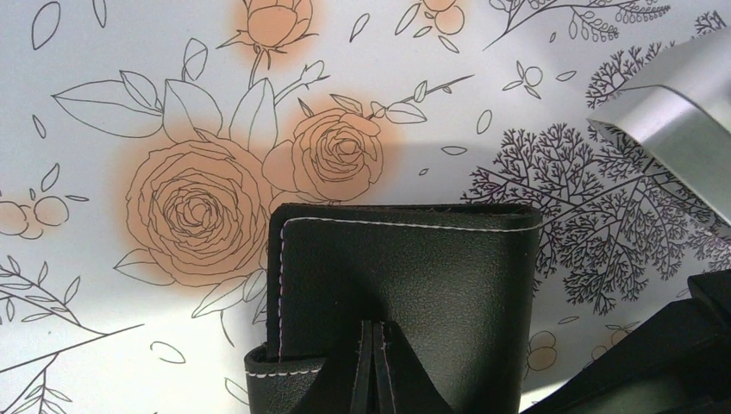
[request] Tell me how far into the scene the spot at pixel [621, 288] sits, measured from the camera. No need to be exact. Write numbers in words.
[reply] Thirteen centimetres.
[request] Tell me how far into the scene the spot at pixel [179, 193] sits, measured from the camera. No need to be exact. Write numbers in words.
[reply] Ten centimetres.
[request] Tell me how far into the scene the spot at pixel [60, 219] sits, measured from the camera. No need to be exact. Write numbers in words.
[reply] Ten centimetres.
